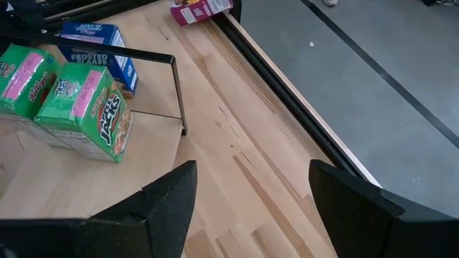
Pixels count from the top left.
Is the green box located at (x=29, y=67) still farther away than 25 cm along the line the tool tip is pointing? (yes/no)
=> no
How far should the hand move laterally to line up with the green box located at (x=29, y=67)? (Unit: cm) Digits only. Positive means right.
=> -21.7
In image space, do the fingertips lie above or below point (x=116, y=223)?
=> above
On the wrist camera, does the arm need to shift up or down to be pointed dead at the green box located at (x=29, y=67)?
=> up
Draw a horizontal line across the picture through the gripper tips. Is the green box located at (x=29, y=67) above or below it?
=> above
